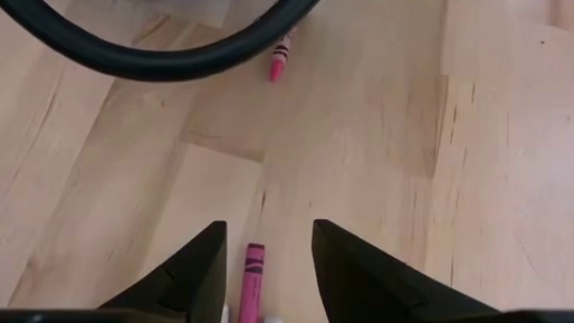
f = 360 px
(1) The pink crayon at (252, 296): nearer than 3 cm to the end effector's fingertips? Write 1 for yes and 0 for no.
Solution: 0
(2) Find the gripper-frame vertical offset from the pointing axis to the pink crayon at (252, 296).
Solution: down by 5.4 cm
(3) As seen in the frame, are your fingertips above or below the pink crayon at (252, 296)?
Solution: above
